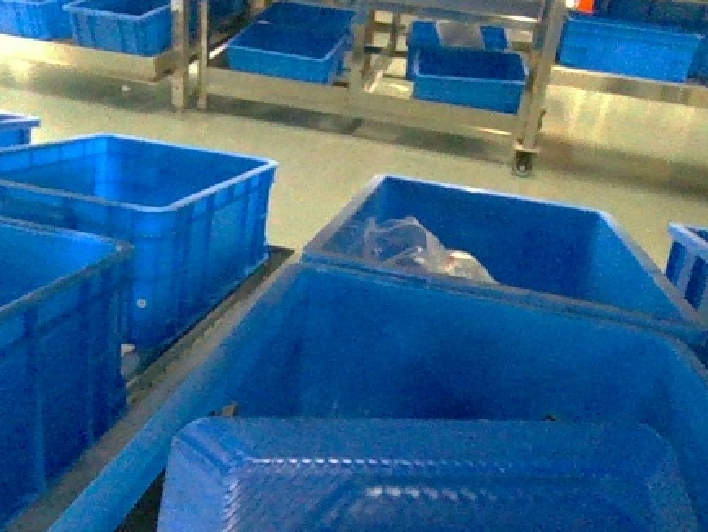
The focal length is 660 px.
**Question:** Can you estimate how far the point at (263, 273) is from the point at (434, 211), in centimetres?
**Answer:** Just about 27.5 centimetres.

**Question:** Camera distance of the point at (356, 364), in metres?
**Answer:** Maybe 0.586 metres.

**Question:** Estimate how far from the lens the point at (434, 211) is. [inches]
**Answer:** About 39.6 inches from the camera.

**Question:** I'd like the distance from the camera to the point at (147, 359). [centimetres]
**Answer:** The camera is 70.9 centimetres from the point at (147, 359).

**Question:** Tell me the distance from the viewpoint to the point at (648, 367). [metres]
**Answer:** Looks like 0.524 metres.

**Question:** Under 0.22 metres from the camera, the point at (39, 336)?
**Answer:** No

